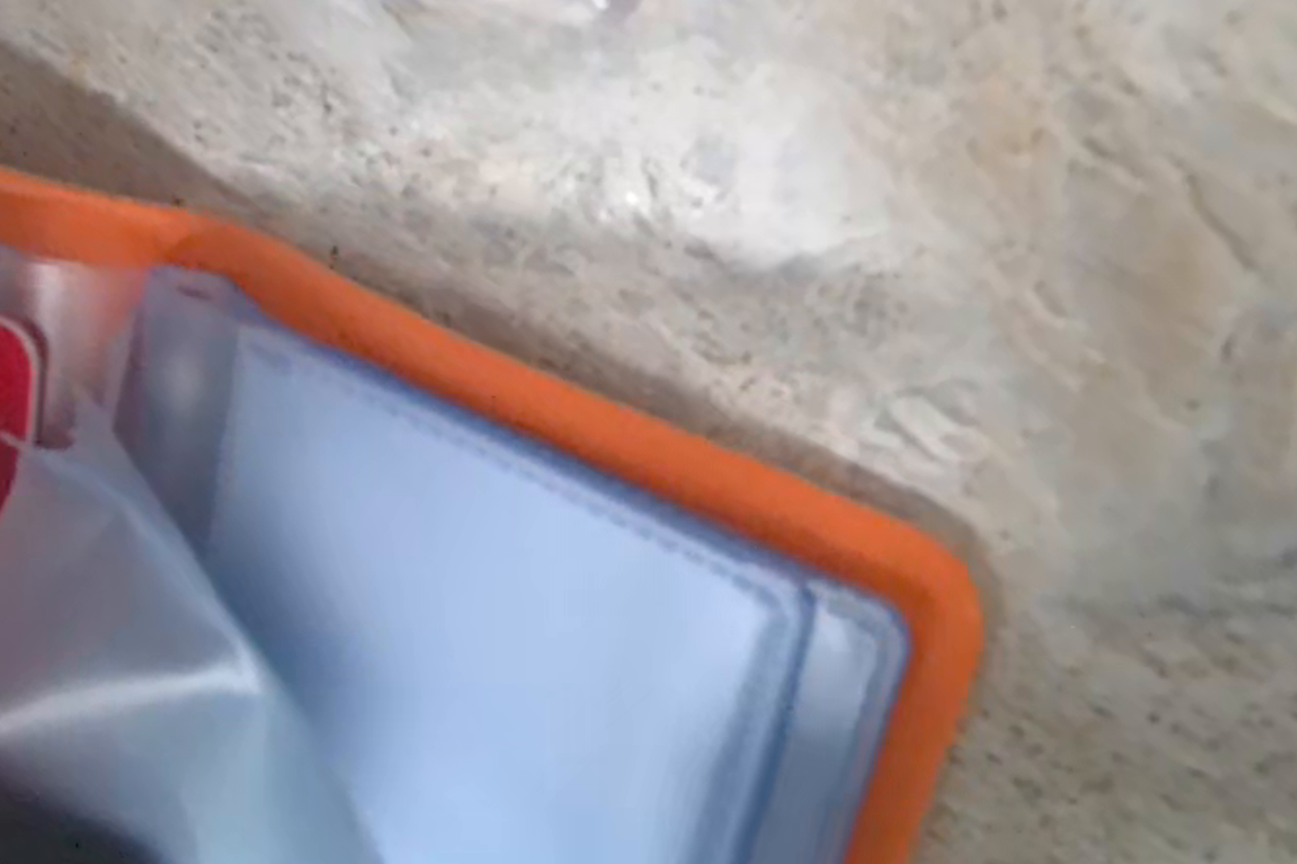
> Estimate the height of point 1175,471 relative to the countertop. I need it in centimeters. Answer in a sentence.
Its height is 0cm.
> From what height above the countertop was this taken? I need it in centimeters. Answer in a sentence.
The camera is at 9cm.
